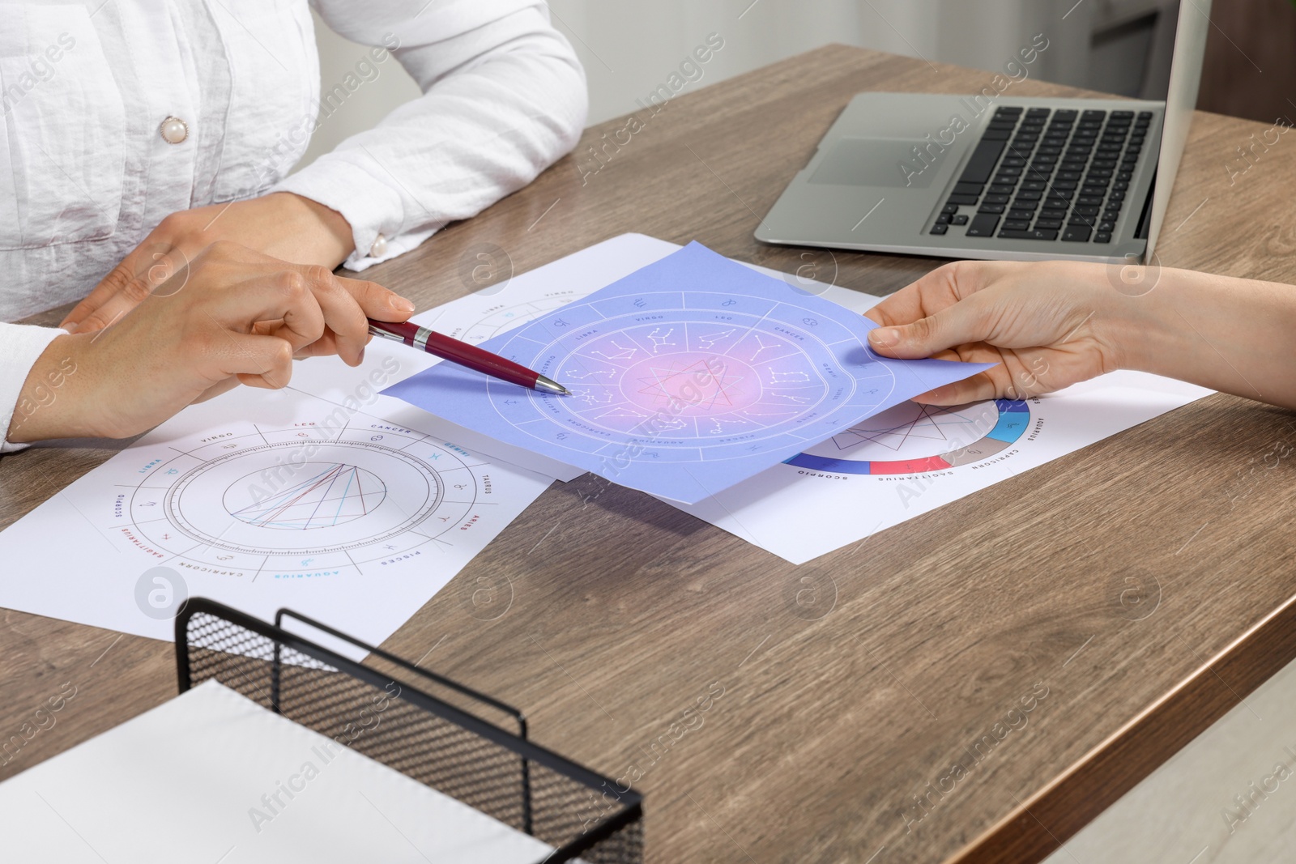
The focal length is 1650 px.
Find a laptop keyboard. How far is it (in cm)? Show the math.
Pixel: (1047, 174)
Edges: (931, 228), (1146, 135)
Span in pixels = √((1146 - 931)² + (228 - 135)²) = 234 px
True span ≈ 15.1 cm
Depth = focal length · true span / span in pixels = 1650 · 15.1 / 234 = 106.5 cm
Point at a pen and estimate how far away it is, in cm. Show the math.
Pixel: (464, 355)
Edges: (368, 319), (570, 394)
Span in pixels = √((570 - 368)² + (394 - 319)²) = 215 px
True span ≈ 10.8 cm
Depth = focal length · true span / span in pixels = 1650 · 10.8 / 215 = 82.9 cm
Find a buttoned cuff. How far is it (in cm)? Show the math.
Pixel: (356, 209)
Edges: (306, 166), (408, 250)
Span in pixels = √((408 - 306)² + (250 - 166)²) = 132 px
True span ≈ 8.3 cm
Depth = focal length · true span / span in pixels = 1650 · 8.3 / 132 = 103.8 cm
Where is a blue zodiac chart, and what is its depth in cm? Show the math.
Pixel: (682, 378)
Edges: (392, 394), (978, 368)
Span in pixels = √((978 - 392)² + (394 - 368)²) = 587 px
True span ≈ 29.4 cm
Depth = focal length · true span / span in pixels = 1650 · 29.4 / 587 = 82.6 cm
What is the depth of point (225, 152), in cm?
107.9
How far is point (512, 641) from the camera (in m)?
0.687
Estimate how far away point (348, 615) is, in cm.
70.0
